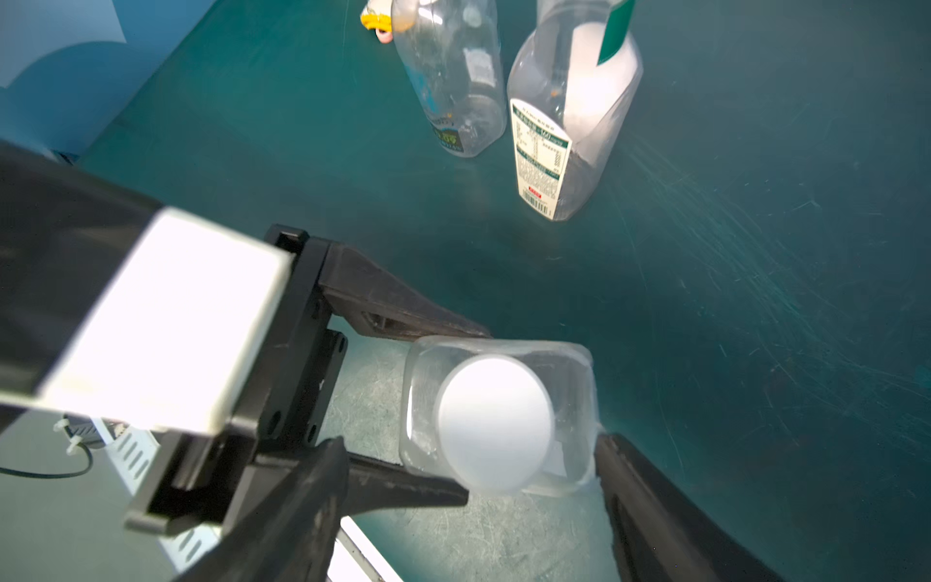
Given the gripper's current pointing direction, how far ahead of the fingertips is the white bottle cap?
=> 0.9cm.
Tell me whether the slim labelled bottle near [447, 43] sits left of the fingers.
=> Yes.
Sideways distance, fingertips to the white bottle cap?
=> Right 0.9cm.
